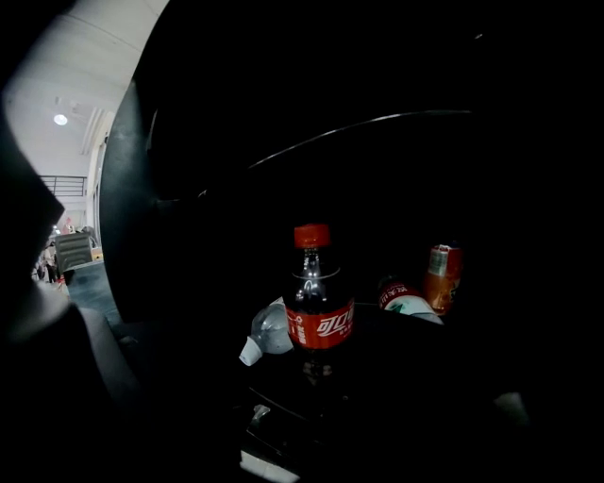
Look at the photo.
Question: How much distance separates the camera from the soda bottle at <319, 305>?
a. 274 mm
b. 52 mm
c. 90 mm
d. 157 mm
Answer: c

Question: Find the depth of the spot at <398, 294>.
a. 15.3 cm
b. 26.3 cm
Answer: a

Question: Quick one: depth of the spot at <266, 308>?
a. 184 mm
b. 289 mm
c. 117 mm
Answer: a

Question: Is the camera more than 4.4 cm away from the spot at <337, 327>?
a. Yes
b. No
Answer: a

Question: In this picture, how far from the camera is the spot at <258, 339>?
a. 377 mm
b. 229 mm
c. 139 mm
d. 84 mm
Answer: c

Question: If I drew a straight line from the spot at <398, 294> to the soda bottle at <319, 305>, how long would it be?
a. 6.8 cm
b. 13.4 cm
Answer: b

